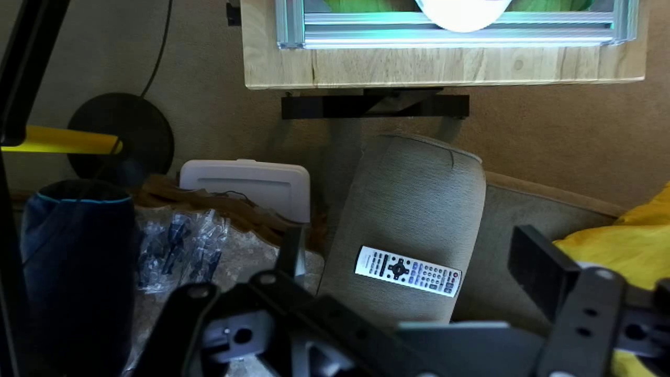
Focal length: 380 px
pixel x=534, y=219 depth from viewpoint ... 100.8 centimetres
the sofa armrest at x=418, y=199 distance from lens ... 70.0 centimetres
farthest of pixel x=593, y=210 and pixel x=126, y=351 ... Pixel x=593, y=210
